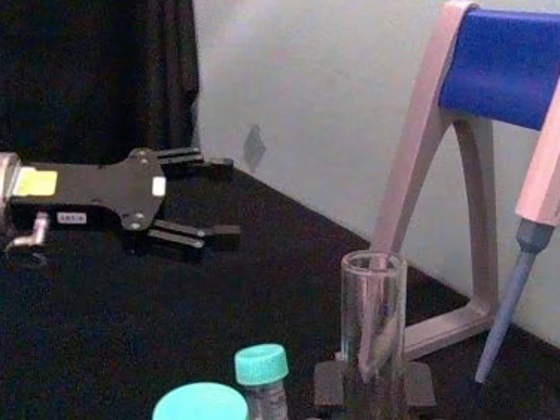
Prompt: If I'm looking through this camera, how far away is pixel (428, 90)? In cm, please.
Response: 38.5

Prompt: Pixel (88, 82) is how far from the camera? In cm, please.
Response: 96.2

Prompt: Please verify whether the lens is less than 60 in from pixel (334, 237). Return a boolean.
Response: True

